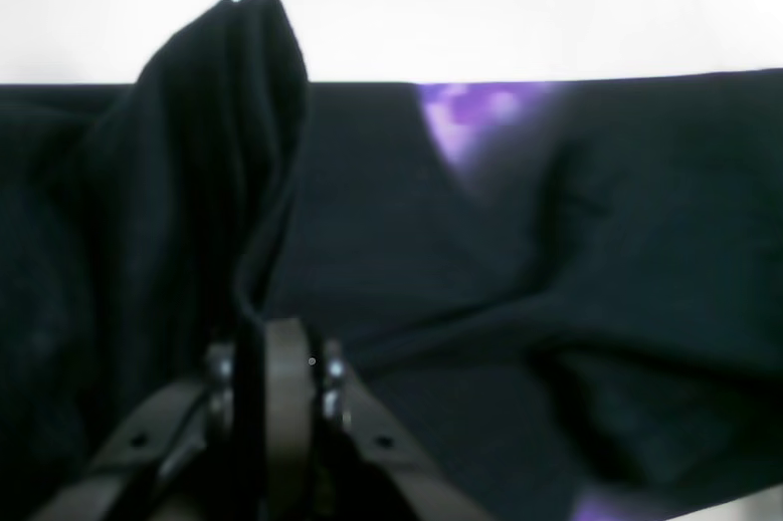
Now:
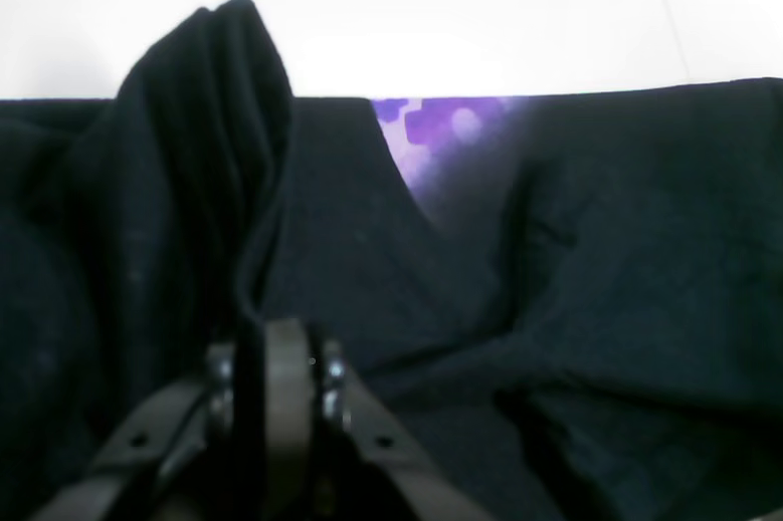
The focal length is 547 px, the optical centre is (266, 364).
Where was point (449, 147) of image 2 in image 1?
[488, 126]
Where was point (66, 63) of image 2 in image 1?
[141, 54]
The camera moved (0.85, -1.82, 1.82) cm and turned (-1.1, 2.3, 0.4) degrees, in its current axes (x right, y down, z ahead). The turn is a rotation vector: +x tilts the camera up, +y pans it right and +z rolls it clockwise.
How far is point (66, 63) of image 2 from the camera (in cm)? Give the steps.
Same point in image 1: (141, 54)
Lens distortion: small
Without the rotation = (141, 54) rotated by (1.1, -2.3, -0.4) degrees = (114, 38)
Shift in x = 114 − 66 = 48 px
Pixels from centre = 114 − 266 = -152 px
Depth = (focal length × move right − pixels from centre × move ahead) ÷ shift = (547 × 0.85 − (-152) × 1.82) ÷ 48 = (464.95 − (-276.64)) ÷ 48 = 741.59 ÷ 48 = 15.4 cm
